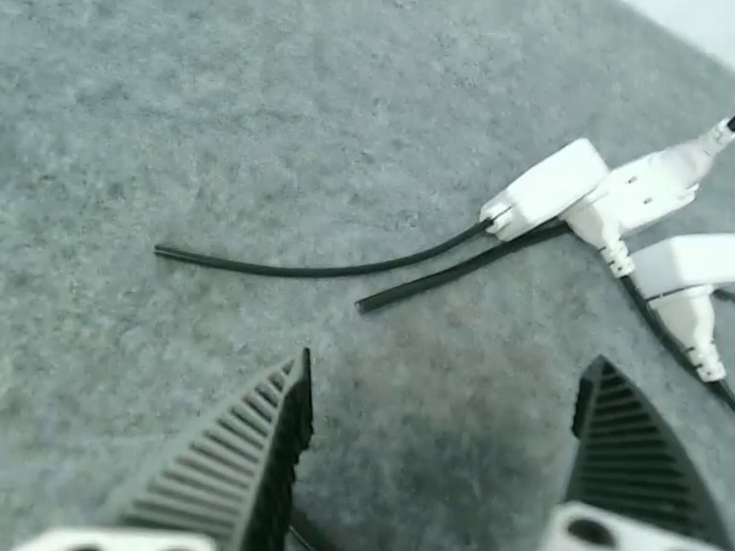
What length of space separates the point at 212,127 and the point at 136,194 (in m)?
0.043

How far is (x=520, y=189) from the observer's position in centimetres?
21.9

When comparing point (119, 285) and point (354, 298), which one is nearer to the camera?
point (119, 285)

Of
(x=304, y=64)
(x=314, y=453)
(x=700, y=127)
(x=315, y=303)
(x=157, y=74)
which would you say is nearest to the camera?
(x=314, y=453)

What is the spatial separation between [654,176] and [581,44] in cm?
12.0

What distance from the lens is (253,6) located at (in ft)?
0.849

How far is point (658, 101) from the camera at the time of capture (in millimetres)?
332

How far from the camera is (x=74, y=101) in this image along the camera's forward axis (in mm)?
205

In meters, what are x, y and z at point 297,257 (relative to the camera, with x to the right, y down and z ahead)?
(-0.026, -0.007, 0.203)

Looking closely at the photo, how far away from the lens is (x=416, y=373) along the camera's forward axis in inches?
7.73

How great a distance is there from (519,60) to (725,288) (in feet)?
0.522

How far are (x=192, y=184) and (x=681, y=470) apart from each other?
0.573ft

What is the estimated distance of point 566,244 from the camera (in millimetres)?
250

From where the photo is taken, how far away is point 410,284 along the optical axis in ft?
0.666

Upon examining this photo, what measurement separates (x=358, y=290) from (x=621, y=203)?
0.421ft

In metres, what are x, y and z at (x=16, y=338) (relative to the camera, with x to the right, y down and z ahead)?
(-0.102, 0.018, 0.161)

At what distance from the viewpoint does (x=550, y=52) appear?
1.050 ft

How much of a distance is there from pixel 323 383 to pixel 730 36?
0.377 m

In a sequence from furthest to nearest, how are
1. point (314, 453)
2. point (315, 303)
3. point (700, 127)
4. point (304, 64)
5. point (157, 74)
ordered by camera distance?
point (700, 127)
point (304, 64)
point (157, 74)
point (315, 303)
point (314, 453)

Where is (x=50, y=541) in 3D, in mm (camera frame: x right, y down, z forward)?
(-41, 34, 72)

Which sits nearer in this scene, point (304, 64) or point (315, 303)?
point (315, 303)

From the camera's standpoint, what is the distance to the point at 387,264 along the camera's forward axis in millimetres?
209
